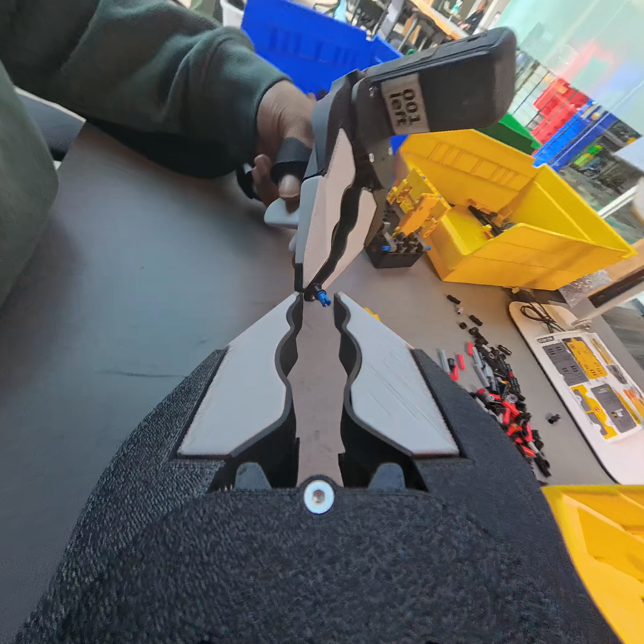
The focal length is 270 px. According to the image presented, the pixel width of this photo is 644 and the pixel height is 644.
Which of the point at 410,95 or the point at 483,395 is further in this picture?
the point at 483,395

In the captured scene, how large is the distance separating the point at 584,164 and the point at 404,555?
19.554 feet

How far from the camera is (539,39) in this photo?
373.1cm

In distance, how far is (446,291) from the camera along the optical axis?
0.33 meters

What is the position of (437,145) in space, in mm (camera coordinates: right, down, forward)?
(164, -251, 384)

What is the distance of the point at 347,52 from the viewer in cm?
47.1

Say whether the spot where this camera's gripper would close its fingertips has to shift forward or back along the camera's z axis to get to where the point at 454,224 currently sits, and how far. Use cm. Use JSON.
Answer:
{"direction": "forward", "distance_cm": 28.2}

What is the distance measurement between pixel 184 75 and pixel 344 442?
0.28 metres

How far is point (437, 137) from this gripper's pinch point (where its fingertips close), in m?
0.36

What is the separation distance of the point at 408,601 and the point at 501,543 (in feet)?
0.06

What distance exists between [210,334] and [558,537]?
18.9 cm

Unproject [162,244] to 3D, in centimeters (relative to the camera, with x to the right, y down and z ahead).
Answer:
(-12.6, -6.1, 21.3)

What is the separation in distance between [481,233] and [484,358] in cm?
26.8

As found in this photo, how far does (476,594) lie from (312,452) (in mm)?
145

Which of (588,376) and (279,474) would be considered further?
(588,376)

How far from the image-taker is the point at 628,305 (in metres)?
2.71

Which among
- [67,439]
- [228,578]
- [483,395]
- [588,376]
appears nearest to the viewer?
[228,578]

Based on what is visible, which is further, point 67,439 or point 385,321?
point 385,321

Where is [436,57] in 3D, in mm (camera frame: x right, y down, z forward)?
(69, -159, 163)

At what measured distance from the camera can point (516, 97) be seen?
13.386 feet

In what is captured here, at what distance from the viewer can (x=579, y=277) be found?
41.7 cm

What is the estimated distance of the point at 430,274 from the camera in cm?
33.8

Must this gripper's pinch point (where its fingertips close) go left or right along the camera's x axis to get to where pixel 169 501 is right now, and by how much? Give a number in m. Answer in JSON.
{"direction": "left", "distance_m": 0.031}

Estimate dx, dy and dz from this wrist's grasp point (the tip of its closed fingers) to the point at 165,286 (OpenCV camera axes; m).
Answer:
(-0.113, -0.011, 0.043)

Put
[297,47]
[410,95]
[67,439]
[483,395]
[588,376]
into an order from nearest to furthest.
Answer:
[67,439]
[410,95]
[483,395]
[588,376]
[297,47]

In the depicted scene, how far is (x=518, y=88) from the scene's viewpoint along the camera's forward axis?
4071mm

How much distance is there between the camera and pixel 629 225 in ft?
13.05
